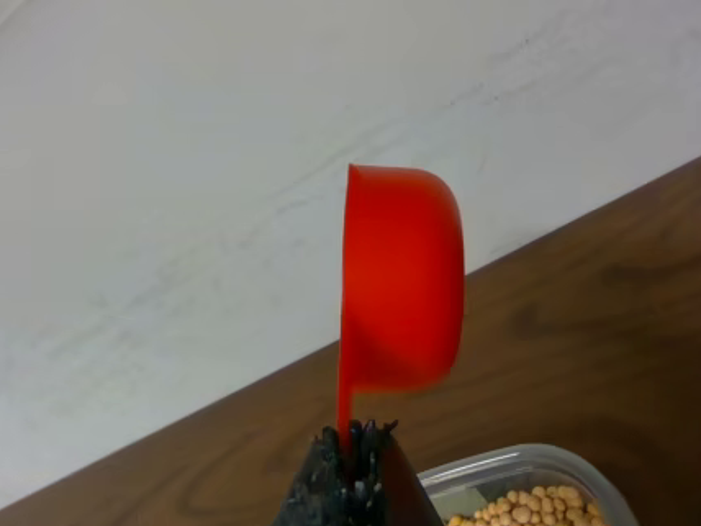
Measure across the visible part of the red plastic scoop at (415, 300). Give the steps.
Real size ~ 2.2 cm
Edges: (343, 298), (462, 302)
Size in the image = sqrt((462 - 343)**2 + (302 - 298)**2) = 119 px
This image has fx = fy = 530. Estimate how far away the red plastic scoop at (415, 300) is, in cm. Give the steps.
Distance from the camera = focal length * real size / size in the image = 530 * 2.2 / 119 = 9.8 cm
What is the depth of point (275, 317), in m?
0.496
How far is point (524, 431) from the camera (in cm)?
34.1
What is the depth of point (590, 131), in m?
0.401
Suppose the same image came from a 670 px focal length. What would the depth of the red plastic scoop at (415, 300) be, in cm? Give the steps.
Distance from the camera = focal length * real size / size in the image = 670 * 2.2 / 119 = 12.4 cm
